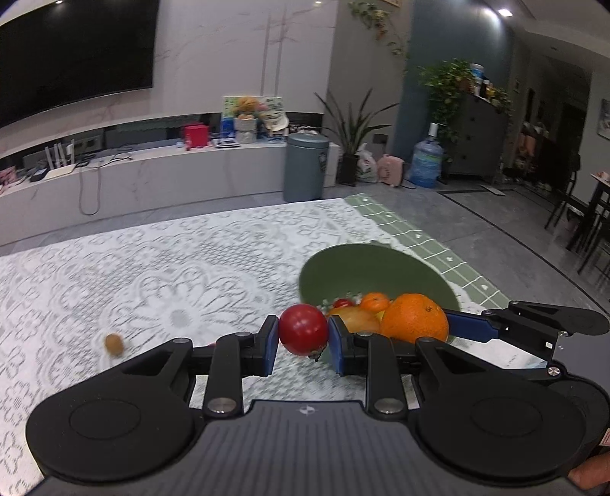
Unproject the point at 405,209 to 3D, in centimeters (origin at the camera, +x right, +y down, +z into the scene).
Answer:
(68.3, -31.4, 186.2)

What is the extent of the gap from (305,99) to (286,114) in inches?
7.16

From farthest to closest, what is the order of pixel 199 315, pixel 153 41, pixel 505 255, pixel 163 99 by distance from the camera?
pixel 505 255 → pixel 163 99 → pixel 153 41 → pixel 199 315

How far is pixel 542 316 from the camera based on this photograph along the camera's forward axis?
0.14 meters

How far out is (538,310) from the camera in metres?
0.15

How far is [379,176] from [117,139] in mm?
1965

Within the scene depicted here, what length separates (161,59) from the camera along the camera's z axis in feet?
3.98

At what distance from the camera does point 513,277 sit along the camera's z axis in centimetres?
129.8

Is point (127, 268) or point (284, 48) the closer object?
point (127, 268)

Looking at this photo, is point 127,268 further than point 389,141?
No

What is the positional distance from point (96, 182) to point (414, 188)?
2.35 m

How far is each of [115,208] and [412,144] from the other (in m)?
2.53

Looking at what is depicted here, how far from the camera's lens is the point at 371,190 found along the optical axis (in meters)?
2.09

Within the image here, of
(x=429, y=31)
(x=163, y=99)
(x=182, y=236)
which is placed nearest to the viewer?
(x=182, y=236)

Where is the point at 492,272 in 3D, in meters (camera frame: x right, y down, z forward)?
(1.020, 0.095, 1.317)

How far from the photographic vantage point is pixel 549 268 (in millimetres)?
1451

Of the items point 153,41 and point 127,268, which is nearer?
point 127,268

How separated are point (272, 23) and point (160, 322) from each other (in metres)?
1.91

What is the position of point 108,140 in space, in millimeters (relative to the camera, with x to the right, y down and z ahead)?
(-1222, -706, 1342)

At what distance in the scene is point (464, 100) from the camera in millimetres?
2137

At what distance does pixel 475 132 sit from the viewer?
2418mm

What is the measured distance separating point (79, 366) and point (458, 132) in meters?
3.01

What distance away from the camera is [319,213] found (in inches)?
25.85
